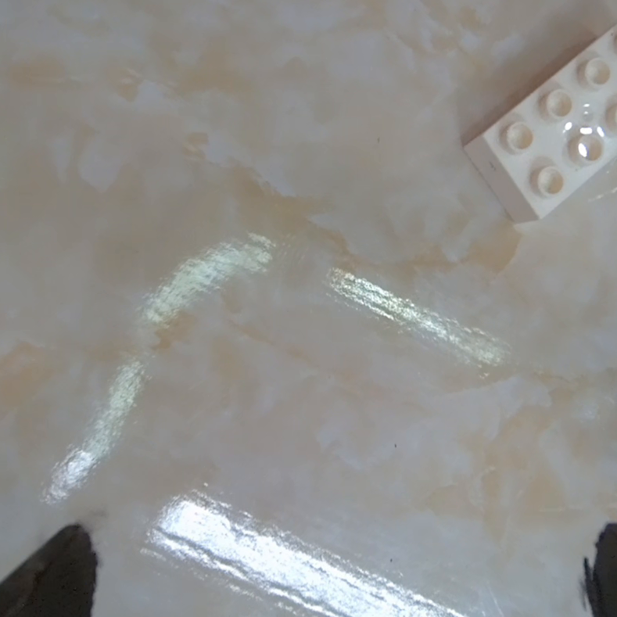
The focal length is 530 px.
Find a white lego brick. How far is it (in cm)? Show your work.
Position in the image: (615, 90)
Edge pixels: (545, 82), (609, 162)
Span in pixels = √((609 − 545)² + (162 − 82)²) = 102 px
True span ≈ 3.1 cm
Distance = focal length × true span / span in pixels = 530 × 3.1 / 102 = 16.1 cm
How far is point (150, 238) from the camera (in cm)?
17.2
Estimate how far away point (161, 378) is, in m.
0.171
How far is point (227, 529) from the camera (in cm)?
17.2
